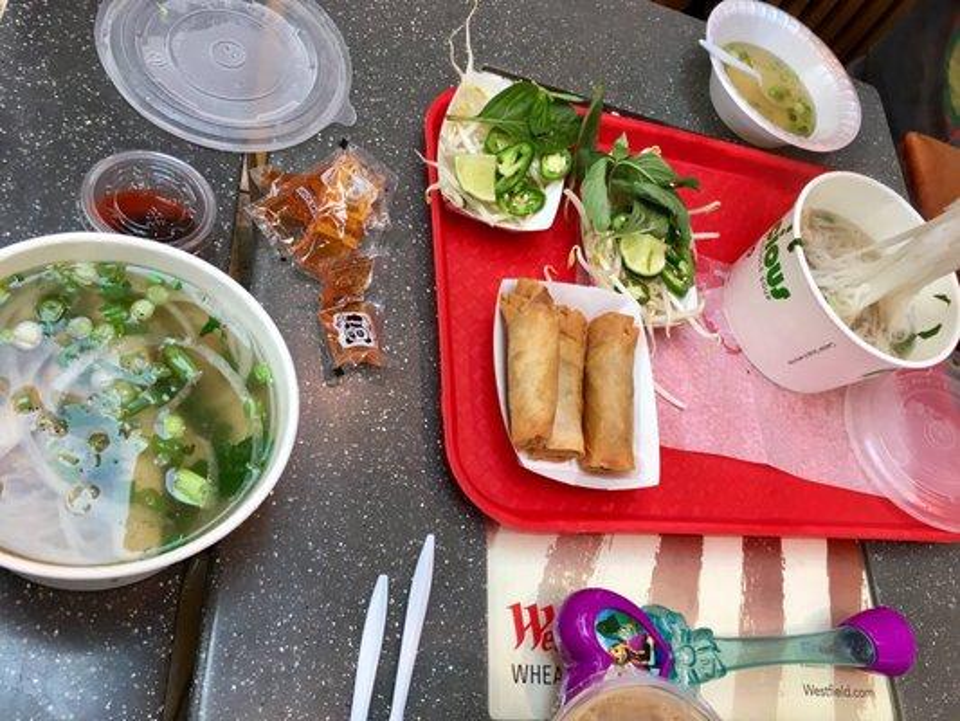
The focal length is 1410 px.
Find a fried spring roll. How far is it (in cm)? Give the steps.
Pixel: (532, 363)
Edge pixels: (530, 282), (532, 447)
Size in pixels = sqrt((532 - 530)**2 + (447 - 282)**2) = 165 px
Physical size ~ 9.5 cm
Distance from the camera = focal length * physical size / size in pixels = 1410 * 9.5 / 165 = 81.2 cm
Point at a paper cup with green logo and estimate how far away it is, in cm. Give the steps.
Pixel: (804, 310)
Edge pixels: (741, 346), (923, 220)
Size in pixels = sqrt((923 - 741)**2 + (346 - 220)**2) = 221 px
Physical size ~ 13.8 cm
Distance from the camera = focal length * physical size / size in pixels = 1410 * 13.8 / 221 = 88.0 cm
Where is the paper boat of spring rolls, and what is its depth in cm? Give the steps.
Pixel: (580, 395)
Edge pixels: (532, 282), (629, 489)
Size in pixels = sqrt((629 - 532)**2 + (489 - 282)**2) = 229 px
Physical size ~ 13.5 cm
Distance from the camera = focal length * physical size / size in pixels = 1410 * 13.5 / 229 = 83.1 cm
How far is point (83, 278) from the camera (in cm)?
70.2
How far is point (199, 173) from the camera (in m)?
0.81
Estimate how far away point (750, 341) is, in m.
0.90
